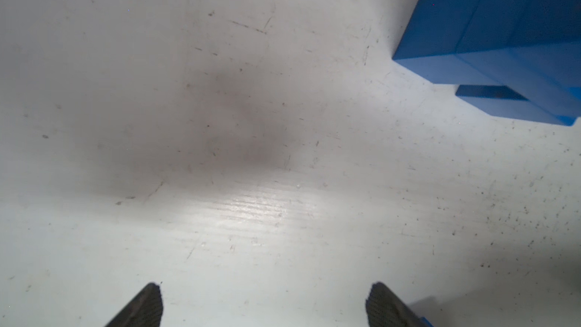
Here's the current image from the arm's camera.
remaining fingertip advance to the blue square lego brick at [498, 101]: 0.06 metres
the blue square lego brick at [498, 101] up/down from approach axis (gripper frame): 0.05 metres up
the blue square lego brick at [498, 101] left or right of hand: right
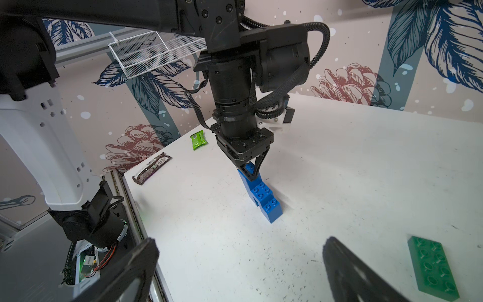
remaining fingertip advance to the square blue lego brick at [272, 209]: 0.18 metres
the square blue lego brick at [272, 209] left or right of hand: right
